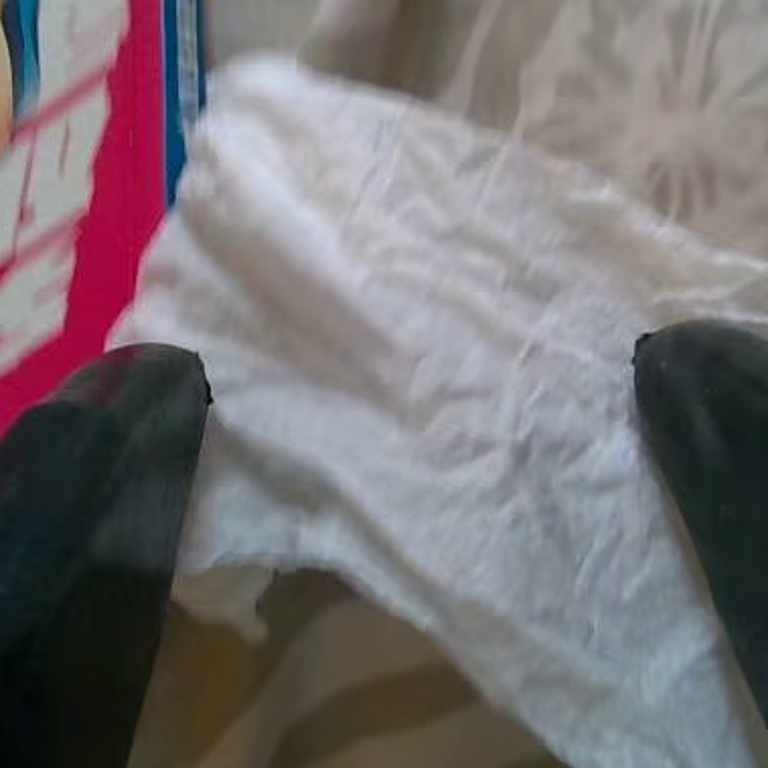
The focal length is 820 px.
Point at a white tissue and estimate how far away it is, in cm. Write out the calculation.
Location: (446, 448)
Edge pixels: (419, 629), (597, 177)
Apparent size = √((597 − 419)² + (629 − 177)²) = 486 px
Physical size ≈ 6.6 cm
Depth = focal length × physical size / apparent size = 820 × 6.6 / 486 = 11.1 cm
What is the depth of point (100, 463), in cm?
6.8
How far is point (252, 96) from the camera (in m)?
0.12
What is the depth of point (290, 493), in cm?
10.4
